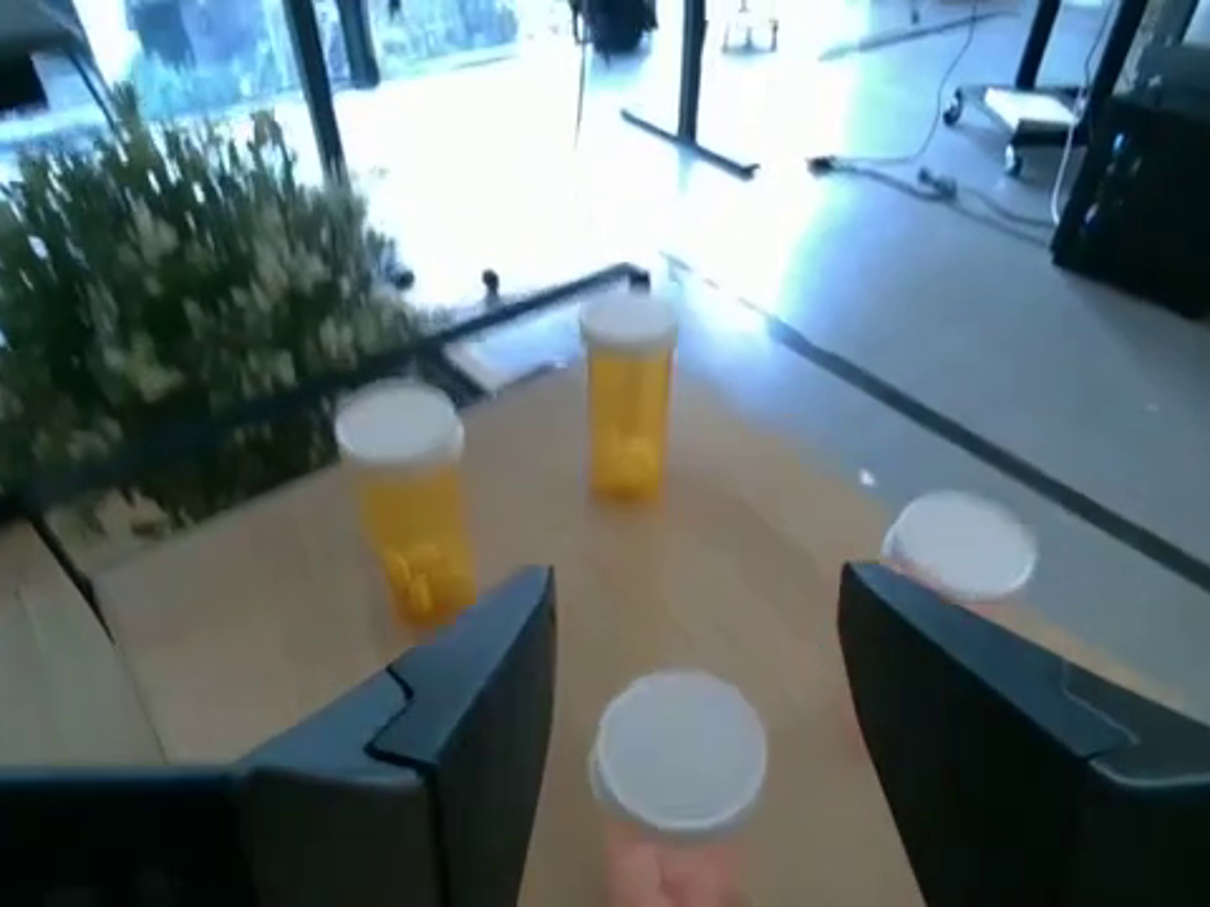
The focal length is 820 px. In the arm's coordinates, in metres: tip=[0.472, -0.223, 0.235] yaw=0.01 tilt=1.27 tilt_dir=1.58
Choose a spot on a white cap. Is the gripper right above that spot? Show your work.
White cap: pixel (681, 744)
Where the gripper would land: (699, 728)
Offset right in the image: about -0.003 m
Offset up in the image: about -0.003 m
Image right, in the arm's axes = (cos(yaw), sin(yaw)) = (cos(0.01), sin(0.01)) = (1.000, 0.010)
Image up, in the arm's axes = (-sin(yaw), cos(yaw)) = (-0.010, 1.000)
Move = offset right * image right + offset up * image up = -0.003 * (1.000, 0.010) + (-0.003) * (-0.010, 1.000) = (-0.003, -0.003) m
Target = tip + move = (0.472, -0.223) + (-0.003, -0.003) = (0.469, -0.226) m
Length of the move = sqrt((-0.003)^2 + (-0.003)^2) = 0.004 m
Lined up (within 0.02 m)? 0.004 < 0.02, so yes
